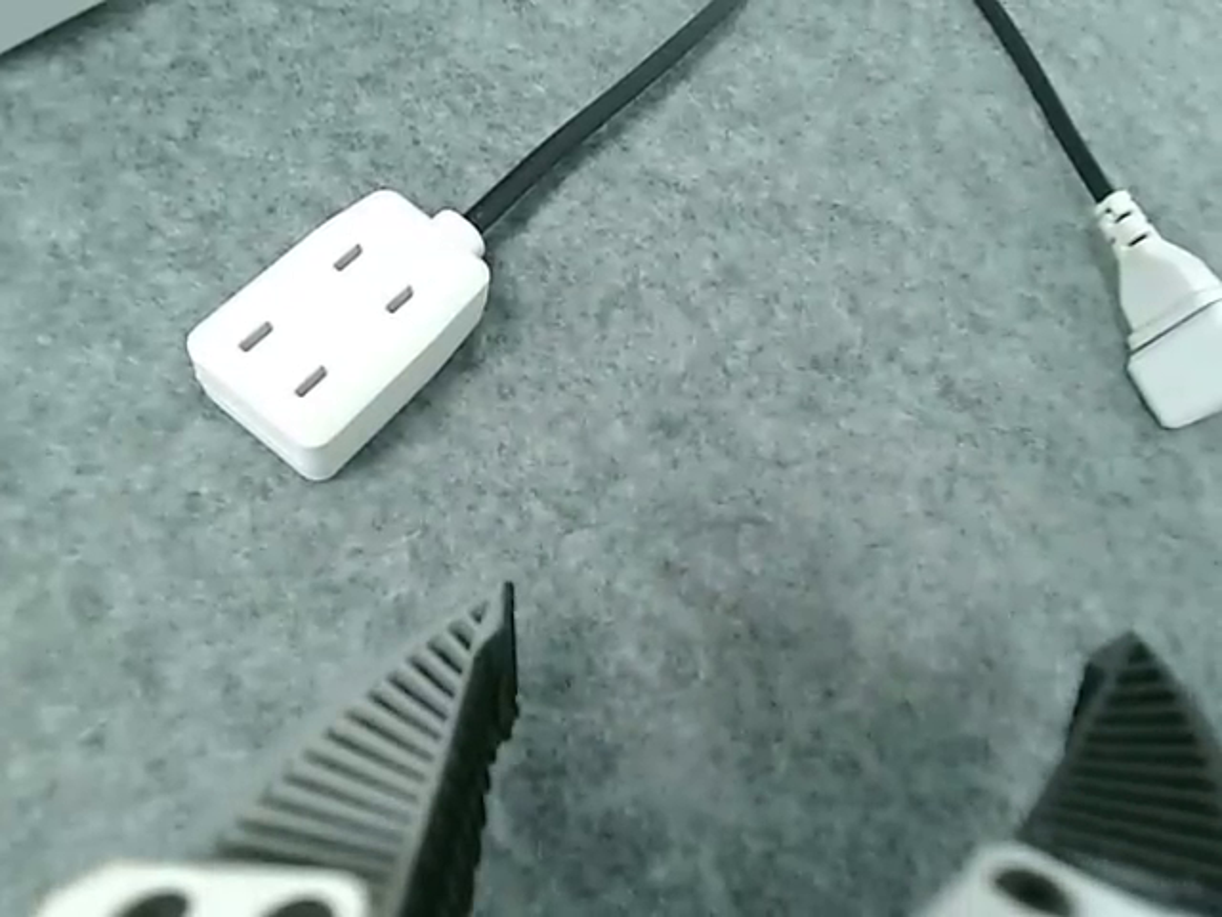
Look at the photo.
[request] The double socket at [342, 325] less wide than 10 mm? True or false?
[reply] false
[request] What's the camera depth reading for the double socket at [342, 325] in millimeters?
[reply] 130 mm
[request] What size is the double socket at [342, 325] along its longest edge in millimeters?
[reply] 47 mm
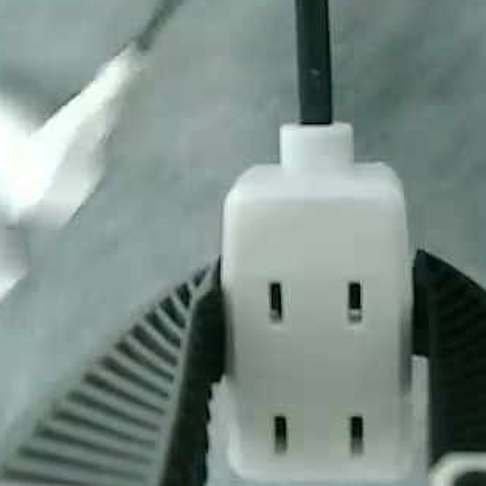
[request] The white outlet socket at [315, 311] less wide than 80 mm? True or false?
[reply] true
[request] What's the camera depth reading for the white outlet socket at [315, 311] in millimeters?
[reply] 116 mm
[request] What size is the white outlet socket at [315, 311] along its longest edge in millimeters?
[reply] 60 mm
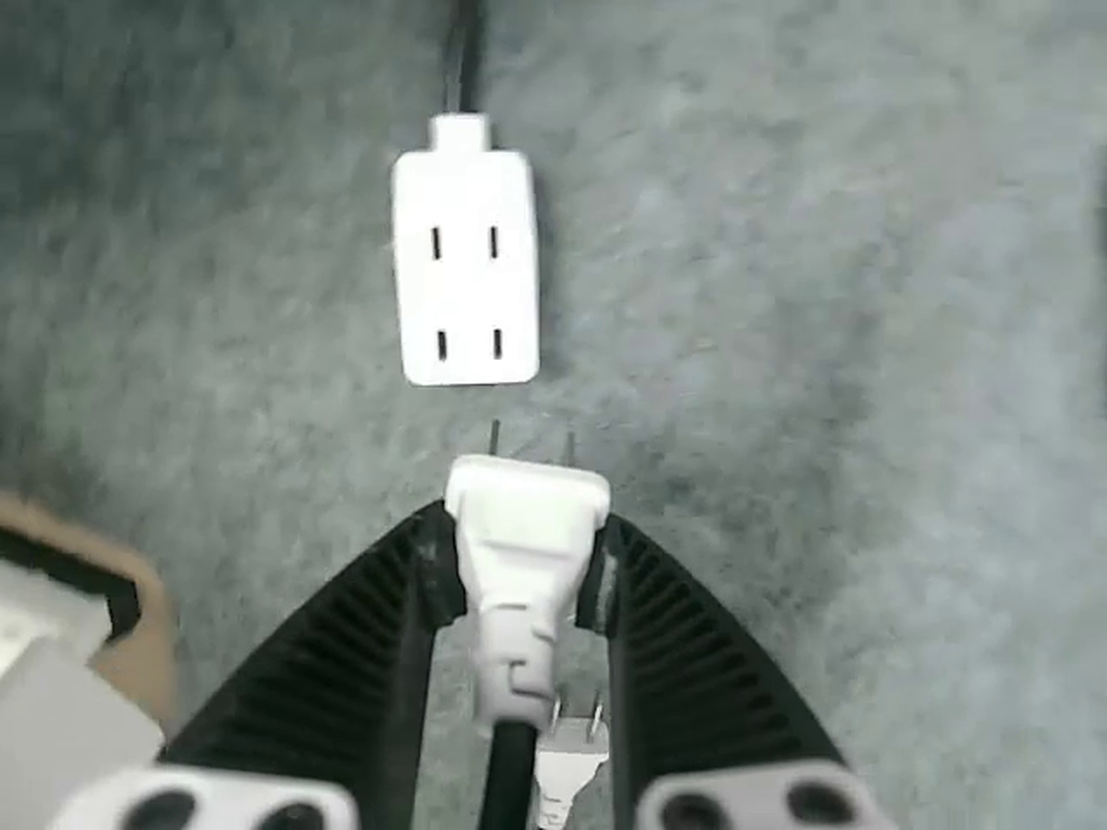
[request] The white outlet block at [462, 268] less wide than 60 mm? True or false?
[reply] true
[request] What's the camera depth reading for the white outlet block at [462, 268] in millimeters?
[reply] 174 mm
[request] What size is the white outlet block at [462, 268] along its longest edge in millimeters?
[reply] 59 mm
